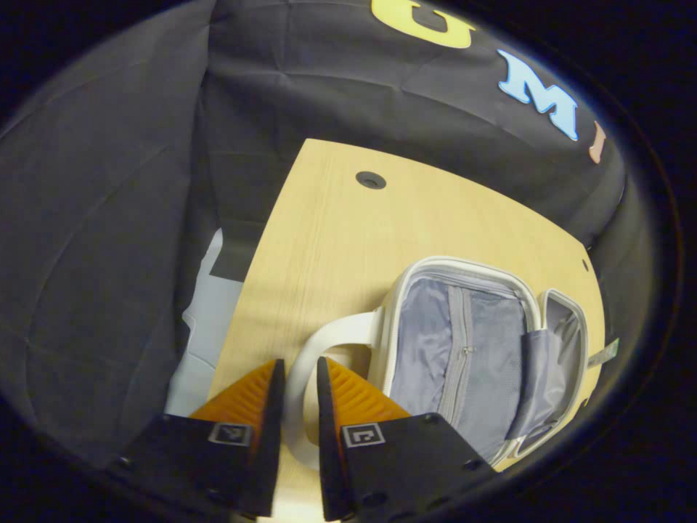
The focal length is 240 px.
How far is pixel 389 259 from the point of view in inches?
12.96

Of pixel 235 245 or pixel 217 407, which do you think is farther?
pixel 235 245

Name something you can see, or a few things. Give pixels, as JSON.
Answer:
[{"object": "white handle", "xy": [318, 349]}, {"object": "suitcase", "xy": [476, 349]}]

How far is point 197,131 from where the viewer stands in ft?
2.00

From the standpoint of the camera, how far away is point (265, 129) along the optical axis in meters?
0.67

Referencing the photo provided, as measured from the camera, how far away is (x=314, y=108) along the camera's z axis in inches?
23.79

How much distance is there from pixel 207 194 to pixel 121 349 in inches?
31.31

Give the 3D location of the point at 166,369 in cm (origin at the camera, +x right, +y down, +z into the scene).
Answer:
(-71.6, 51.1, 63.3)

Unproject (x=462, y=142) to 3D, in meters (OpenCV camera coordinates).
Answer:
(0.419, -0.454, 0.633)

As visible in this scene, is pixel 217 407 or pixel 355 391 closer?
pixel 217 407

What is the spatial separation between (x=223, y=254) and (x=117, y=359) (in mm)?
818

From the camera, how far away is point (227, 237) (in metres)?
1.14

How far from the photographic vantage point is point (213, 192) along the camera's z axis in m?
0.90

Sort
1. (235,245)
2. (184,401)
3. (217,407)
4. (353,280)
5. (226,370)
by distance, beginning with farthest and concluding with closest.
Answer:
(235,245)
(184,401)
(353,280)
(226,370)
(217,407)

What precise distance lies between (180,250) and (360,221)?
74.4 cm

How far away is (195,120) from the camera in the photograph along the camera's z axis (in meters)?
0.56

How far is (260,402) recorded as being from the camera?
0.08 metres

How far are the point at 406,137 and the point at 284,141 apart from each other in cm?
42.6
